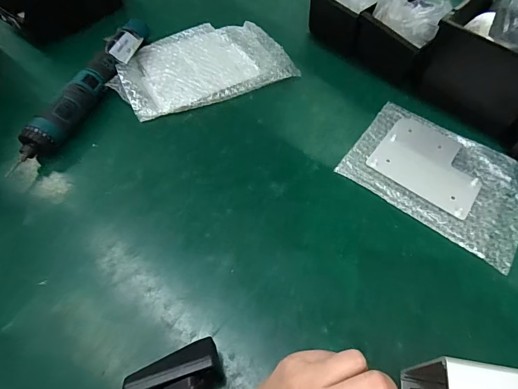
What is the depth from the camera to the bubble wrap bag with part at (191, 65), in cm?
53.6
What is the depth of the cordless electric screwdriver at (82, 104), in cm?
47.0
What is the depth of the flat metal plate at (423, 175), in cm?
45.4
